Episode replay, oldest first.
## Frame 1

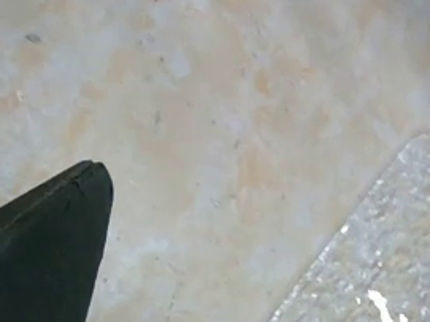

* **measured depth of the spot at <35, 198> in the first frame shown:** 12.4 cm
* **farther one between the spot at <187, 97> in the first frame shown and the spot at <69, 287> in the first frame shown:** The spot at <187, 97> in the first frame shown
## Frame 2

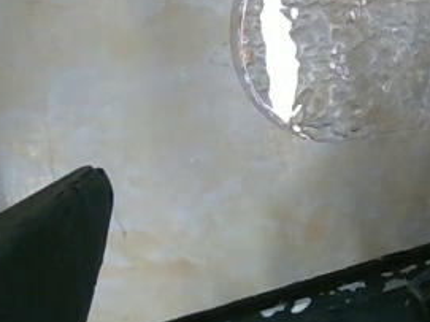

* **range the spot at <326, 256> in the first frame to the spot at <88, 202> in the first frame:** 27.4 cm
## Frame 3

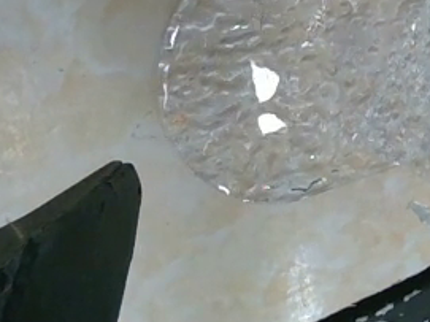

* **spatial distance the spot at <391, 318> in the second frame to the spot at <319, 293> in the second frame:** 5.0 cm
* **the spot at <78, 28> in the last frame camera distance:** 25.0 cm
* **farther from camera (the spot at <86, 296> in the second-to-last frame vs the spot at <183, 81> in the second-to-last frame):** The spot at <183, 81> in the second-to-last frame
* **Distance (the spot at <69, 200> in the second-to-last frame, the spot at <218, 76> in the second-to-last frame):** 21.7 cm
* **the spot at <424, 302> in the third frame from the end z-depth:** 45.2 cm
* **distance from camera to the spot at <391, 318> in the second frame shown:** 39.9 cm
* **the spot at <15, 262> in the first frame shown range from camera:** 10.7 cm
